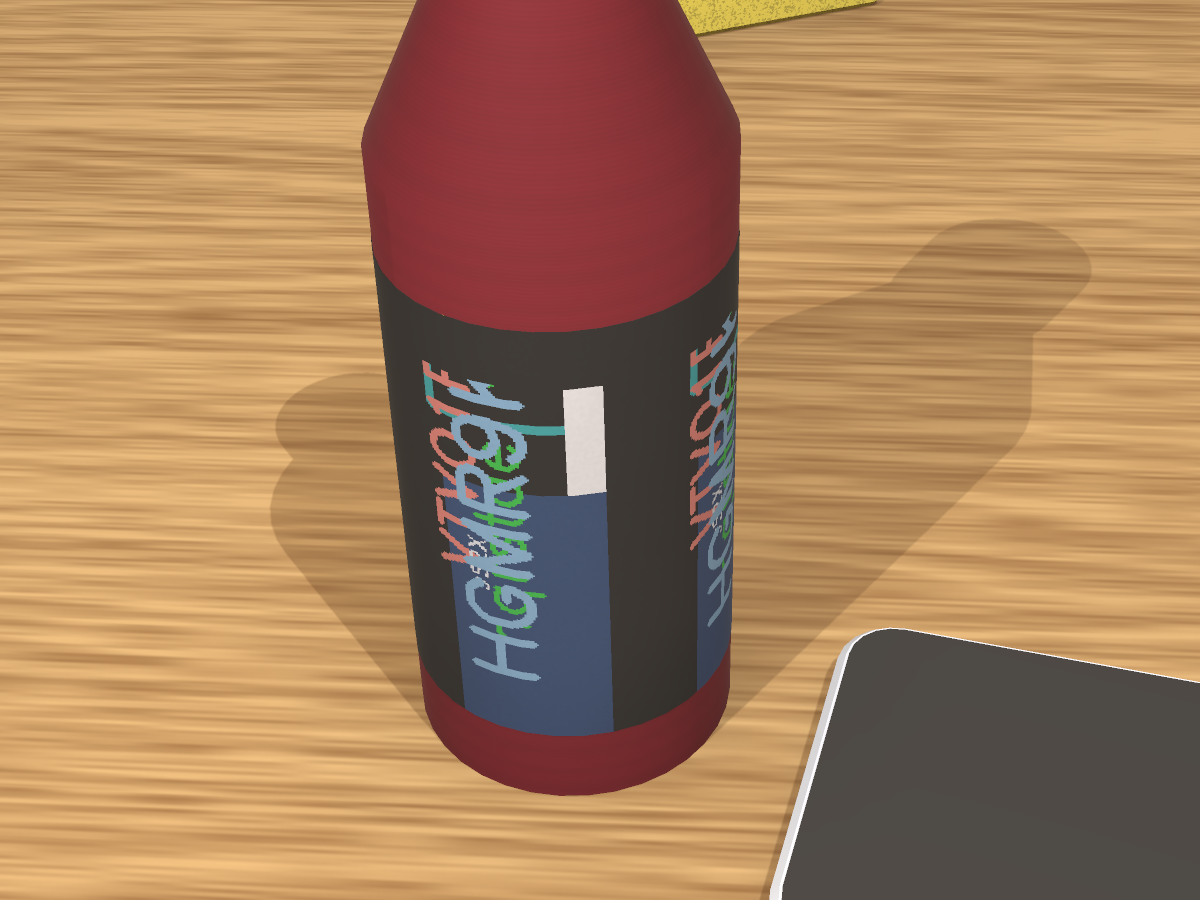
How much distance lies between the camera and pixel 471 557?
1.057 feet

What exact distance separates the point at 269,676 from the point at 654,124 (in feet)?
0.478

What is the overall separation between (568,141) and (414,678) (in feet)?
0.434

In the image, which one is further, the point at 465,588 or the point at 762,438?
the point at 762,438

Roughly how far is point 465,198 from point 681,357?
0.139 ft

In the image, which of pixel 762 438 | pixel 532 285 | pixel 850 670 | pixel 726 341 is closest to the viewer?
pixel 532 285

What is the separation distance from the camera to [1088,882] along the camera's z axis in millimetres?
323

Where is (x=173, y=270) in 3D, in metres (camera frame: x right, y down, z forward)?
(-0.101, -0.043, 0.483)

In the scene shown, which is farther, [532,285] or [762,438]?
[762,438]

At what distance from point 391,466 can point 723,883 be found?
0.128 meters

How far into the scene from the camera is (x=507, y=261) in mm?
283

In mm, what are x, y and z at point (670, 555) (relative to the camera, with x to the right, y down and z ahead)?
(11, 17, 324)

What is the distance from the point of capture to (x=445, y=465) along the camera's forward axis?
1.027 ft

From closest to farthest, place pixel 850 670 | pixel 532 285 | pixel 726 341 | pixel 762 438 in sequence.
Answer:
1. pixel 532 285
2. pixel 726 341
3. pixel 850 670
4. pixel 762 438

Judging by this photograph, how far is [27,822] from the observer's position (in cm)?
35.0

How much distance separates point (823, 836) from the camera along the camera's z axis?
0.332 m

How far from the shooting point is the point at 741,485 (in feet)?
1.363

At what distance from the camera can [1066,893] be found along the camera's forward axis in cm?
32.2

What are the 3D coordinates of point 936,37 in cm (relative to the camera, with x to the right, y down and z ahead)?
(9.3, -11.5, 56.5)

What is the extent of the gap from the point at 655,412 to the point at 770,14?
0.293m

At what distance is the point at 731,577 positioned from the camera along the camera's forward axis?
1.152 ft

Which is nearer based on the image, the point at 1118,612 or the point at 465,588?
the point at 465,588

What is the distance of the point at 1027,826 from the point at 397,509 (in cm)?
14.5
